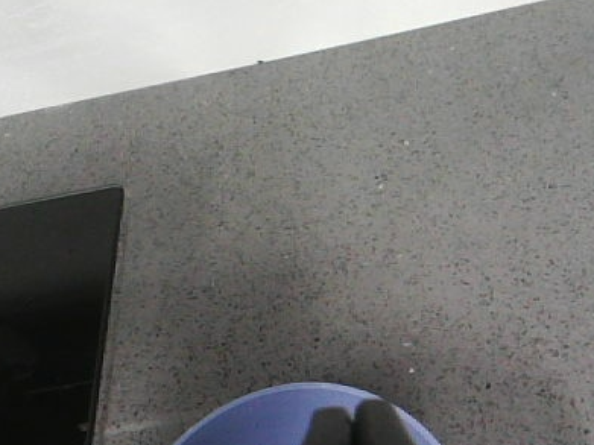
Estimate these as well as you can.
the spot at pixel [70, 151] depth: 0.574 metres
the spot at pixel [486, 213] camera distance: 0.446 metres
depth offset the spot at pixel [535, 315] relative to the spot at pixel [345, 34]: -0.183 metres
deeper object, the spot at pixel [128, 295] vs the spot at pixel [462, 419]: the spot at pixel [128, 295]
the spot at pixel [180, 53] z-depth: 0.587 metres
